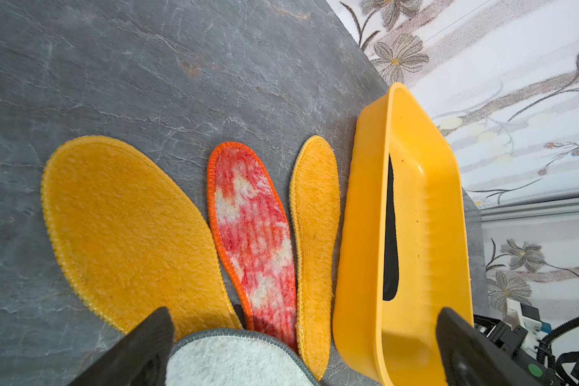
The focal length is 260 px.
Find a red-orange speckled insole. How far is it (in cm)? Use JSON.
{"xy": [250, 230], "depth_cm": 22.6}
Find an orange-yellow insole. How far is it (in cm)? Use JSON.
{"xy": [128, 230], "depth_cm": 16.5}
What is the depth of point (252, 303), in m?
0.210
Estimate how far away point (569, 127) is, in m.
0.539
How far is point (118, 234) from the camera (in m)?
0.161
